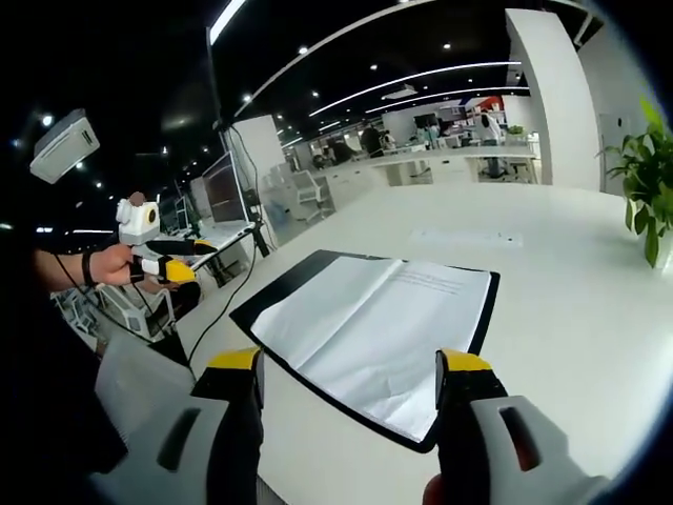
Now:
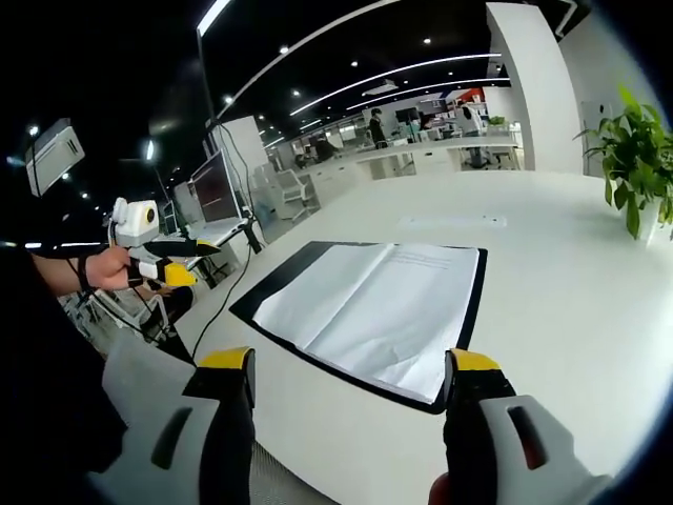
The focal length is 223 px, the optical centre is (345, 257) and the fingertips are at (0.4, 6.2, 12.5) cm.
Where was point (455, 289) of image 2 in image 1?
[462, 316]
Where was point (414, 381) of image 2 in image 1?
[404, 418]
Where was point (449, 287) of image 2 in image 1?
[456, 314]
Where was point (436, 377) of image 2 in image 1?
[427, 417]
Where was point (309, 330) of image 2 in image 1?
[306, 348]
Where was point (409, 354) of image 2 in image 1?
[403, 388]
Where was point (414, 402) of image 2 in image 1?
[403, 439]
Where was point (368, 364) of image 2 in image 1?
[360, 394]
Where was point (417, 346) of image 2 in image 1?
[414, 380]
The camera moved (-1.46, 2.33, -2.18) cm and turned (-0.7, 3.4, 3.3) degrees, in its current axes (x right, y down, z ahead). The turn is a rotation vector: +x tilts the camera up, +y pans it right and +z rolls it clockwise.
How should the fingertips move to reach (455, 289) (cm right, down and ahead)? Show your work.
Same point in image 1: (462, 316)
Lens distortion: too large to triangulate
Depth ≈ 30.7 cm
Right of the camera ≈ 16.9 cm
Down from the camera ≈ 5.0 cm
Offset = (right, down, depth) - fingertips = (16.9, 5.0, 30.7) - (0.4, 6.2, 12.5) = (16.5, -1.2, 18.2) cm
Would the fingertips close on that exact spot? no
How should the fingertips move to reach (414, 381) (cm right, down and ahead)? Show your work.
Same point in image 1: (404, 418)
Lens distortion: too large to triangulate
Depth ≈ 20.0 cm
Right of the camera ≈ 7.3 cm
Down from the camera ≈ 13.1 cm
Offset = (right, down, depth) - fingertips = (7.3, 13.1, 20.0) - (0.4, 6.2, 12.5) = (6.9, 6.9, 7.5) cm
Would the fingertips close on that exact spot? no
